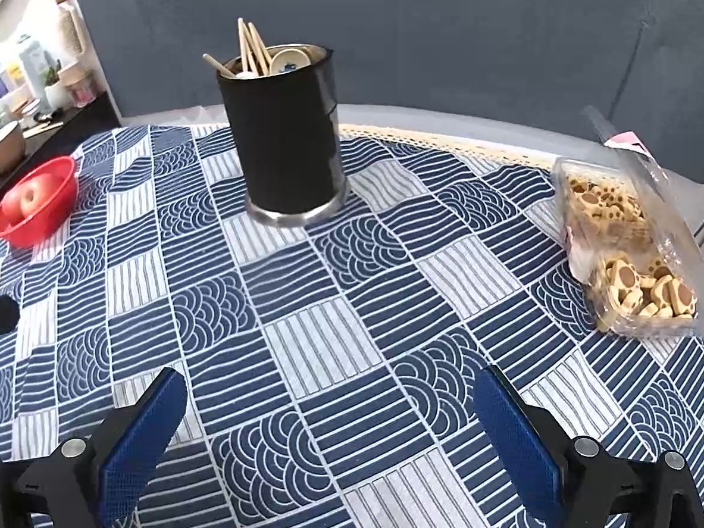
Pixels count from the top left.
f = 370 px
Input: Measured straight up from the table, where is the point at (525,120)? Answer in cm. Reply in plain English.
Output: Its height is 1.9 cm.
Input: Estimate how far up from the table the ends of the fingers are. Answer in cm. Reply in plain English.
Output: The tips are 13.2 cm up.
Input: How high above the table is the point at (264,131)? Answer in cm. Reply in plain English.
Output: Its height is 10.4 cm.
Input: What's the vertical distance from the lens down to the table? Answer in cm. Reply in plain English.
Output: It's 25.5 cm up.
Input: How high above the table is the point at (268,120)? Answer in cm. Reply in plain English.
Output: It's 11.5 cm up.
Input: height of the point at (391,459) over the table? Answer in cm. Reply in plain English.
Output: It's 0.0 cm up.
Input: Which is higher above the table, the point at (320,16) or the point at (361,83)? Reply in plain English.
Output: The point at (320,16) is higher.
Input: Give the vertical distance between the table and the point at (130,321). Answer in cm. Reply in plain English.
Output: It's 0.0 cm up.
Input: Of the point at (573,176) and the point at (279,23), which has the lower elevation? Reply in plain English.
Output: It's the point at (573,176).
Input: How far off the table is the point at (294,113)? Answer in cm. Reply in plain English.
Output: It's 11.8 cm up.
